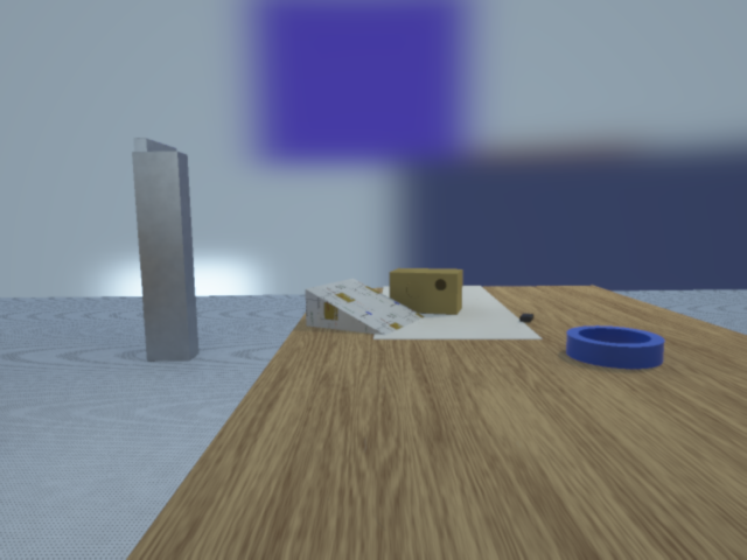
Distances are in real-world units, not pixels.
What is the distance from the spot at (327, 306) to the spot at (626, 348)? about 390 mm
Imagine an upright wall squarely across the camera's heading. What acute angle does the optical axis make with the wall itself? about 83°
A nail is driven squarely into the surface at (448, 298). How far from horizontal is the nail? about 0°
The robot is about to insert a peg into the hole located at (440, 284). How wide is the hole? about 19 mm
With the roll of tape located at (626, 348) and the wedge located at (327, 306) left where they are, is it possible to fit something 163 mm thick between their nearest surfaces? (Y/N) Y
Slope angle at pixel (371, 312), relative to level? about 23°
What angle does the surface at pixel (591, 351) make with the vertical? about 0°
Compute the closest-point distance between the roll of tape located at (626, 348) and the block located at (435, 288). about 228 mm
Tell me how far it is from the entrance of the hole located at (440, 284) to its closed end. about 21 mm
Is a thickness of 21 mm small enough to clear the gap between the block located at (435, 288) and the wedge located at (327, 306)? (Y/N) N
